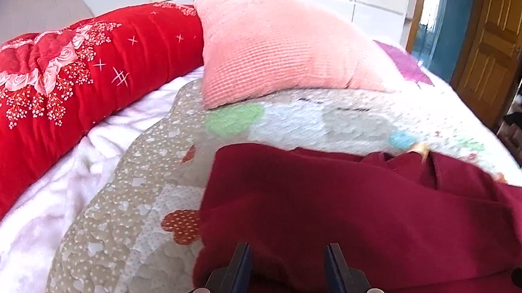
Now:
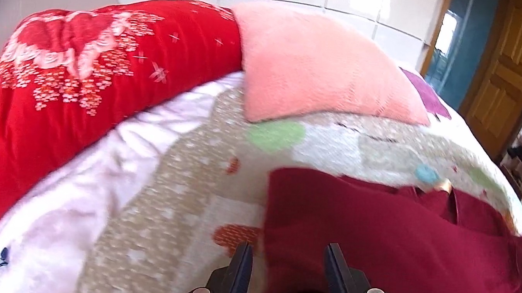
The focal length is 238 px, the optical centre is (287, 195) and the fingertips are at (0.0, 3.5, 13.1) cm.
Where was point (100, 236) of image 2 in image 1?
[66, 234]
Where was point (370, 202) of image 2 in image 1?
[329, 173]
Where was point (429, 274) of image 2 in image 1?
[404, 245]
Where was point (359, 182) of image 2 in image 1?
[317, 154]
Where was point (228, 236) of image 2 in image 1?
[176, 221]
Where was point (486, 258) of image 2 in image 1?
[476, 225]
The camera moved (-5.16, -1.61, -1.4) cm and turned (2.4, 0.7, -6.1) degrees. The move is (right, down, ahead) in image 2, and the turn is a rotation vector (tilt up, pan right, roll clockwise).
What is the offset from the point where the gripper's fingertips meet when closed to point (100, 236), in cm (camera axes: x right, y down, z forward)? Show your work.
Same point in image 1: (66, 234)
Lens distortion: too large to triangulate
Depth by eye ≈ 16.6 cm
Right of the camera ≈ -17.1 cm
Down from the camera ≈ 3.8 cm
From the fingertips = (right, down, depth) - fingertips = (-17.1, 3.8, 16.6) - (0.0, 3.5, 13.1) = (-17.1, 0.3, 3.5) cm
Between the fingers? no
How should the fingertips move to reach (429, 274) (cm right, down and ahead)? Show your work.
Same point in image 1: (404, 245)
Lens distortion: too large to triangulate
Depth by eye ≈ 17.9 cm
Right of the camera ≈ 12.8 cm
Down from the camera ≈ 7.2 cm
From the fingertips = (right, down, depth) - fingertips = (12.8, 7.2, 17.9) - (0.0, 3.5, 13.1) = (12.8, 3.7, 4.8) cm
Between the fingers? no
